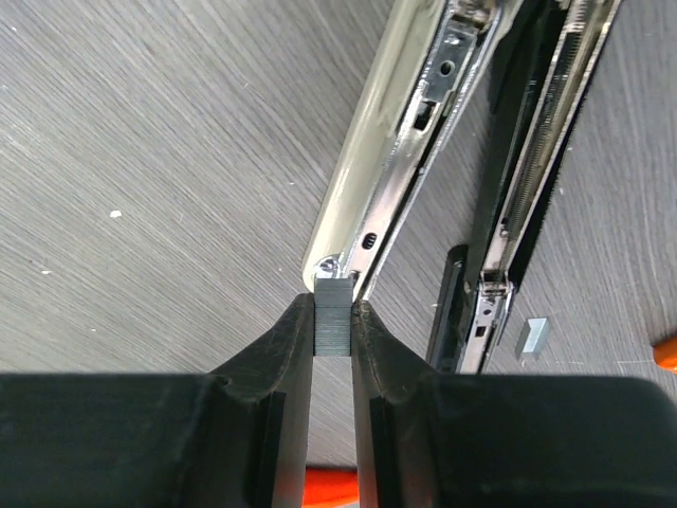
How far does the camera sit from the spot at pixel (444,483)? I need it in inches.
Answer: 1.2 in
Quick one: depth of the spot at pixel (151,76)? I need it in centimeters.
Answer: 15.0 cm
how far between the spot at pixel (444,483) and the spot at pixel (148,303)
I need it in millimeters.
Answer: 233 mm
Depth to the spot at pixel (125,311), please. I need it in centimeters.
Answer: 23.8 cm
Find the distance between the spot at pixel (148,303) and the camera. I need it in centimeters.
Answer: 23.3 cm
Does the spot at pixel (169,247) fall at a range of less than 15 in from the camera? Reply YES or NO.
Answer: YES
